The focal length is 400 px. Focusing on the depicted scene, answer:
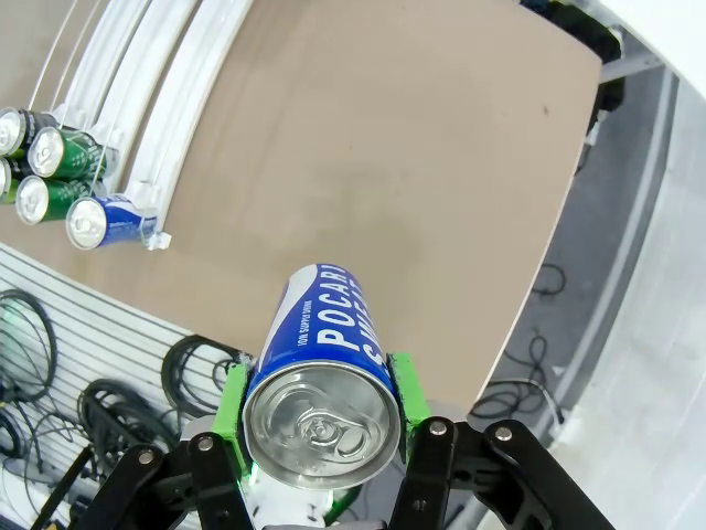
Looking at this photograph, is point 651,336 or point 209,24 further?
point 651,336

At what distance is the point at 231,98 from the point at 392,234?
0.27 m

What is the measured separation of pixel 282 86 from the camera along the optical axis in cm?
45.4

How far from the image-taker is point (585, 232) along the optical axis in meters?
1.53

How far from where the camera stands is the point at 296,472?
0.12 m

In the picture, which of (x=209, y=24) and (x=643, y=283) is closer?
(x=209, y=24)

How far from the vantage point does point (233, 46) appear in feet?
1.44

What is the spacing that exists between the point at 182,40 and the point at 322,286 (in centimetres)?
44.3

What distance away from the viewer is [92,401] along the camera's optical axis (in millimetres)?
626

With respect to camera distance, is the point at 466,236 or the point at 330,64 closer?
the point at 330,64

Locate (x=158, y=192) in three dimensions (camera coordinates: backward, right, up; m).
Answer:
(-0.454, -0.243, 0.101)

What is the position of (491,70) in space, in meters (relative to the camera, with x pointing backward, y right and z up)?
(-0.467, 0.184, 0.271)

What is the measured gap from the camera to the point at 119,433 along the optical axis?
625 millimetres

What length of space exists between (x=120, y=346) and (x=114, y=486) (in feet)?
2.24

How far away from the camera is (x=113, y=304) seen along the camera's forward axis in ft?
2.08

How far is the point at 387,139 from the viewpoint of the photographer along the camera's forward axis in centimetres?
47.6

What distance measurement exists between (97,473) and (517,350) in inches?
61.61

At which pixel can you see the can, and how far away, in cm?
(321, 375), 11.3 cm
